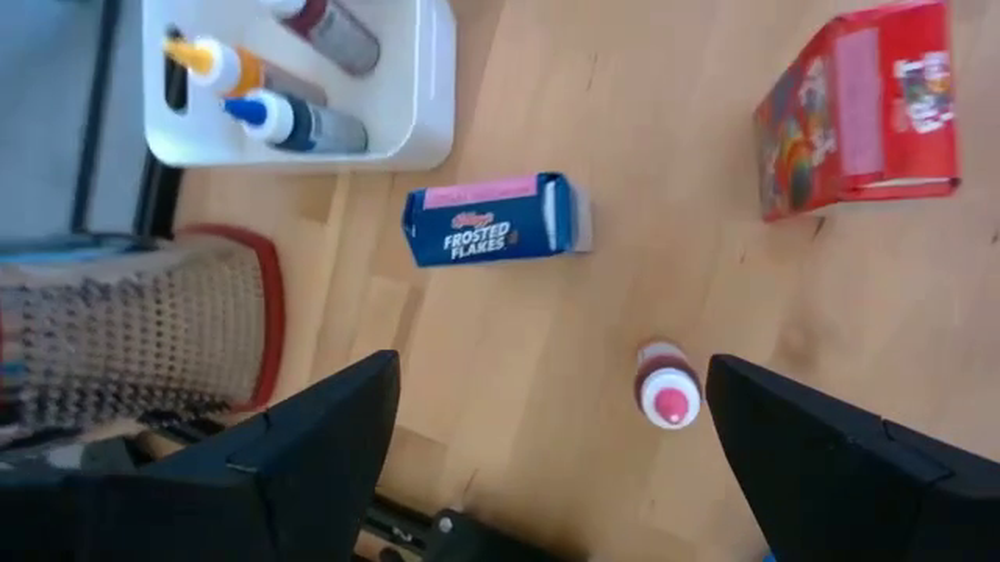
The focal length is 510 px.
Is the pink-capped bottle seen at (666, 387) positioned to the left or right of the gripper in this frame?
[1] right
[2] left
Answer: [1] right
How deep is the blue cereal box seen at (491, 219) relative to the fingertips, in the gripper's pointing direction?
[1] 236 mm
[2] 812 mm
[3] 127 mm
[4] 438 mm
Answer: [3] 127 mm
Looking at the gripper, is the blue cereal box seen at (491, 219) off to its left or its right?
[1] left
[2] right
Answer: [1] left
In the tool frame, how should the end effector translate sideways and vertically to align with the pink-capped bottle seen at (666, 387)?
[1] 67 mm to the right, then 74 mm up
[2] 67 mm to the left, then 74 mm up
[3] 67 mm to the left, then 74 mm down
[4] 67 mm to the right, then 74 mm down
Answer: [4] 67 mm to the right, then 74 mm down
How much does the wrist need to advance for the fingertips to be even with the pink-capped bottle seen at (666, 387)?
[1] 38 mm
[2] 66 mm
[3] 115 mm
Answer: [3] 115 mm
